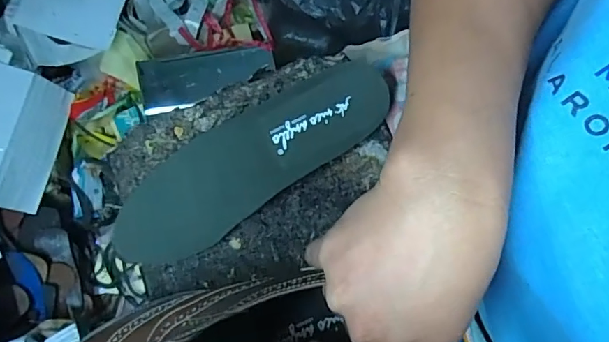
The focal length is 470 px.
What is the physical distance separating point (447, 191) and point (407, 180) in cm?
1.8

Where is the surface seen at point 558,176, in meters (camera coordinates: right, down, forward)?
(0.130, 0.003, 0.240)

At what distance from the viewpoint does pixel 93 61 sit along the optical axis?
83.3cm

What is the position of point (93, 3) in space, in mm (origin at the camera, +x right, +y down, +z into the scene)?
(-369, -293, 816)

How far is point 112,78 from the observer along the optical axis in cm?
83.7

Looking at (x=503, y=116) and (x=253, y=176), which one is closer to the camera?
(x=503, y=116)

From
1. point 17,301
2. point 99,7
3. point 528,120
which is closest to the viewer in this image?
point 528,120

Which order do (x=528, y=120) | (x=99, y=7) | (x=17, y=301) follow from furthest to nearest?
(x=99, y=7)
(x=17, y=301)
(x=528, y=120)

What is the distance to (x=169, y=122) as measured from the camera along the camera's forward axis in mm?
419

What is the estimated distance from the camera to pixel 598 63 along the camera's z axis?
0.21m

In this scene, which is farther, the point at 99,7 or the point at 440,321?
the point at 99,7

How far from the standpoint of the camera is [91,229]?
2.787 feet

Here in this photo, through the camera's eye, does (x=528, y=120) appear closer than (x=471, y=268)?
No

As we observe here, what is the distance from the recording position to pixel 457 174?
0.21 m

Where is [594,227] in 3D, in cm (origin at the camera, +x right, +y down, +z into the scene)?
(14.4, 2.8, 23.2)

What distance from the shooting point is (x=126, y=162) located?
0.43 m

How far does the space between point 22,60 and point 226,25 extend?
1.159 feet

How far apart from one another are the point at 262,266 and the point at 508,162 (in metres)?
0.24

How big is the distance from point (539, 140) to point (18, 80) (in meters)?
0.76

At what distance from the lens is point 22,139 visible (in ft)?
2.39

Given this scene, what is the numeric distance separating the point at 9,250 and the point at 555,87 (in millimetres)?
783

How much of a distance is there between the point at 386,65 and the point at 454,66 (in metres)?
0.20

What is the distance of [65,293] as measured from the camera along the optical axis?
781mm
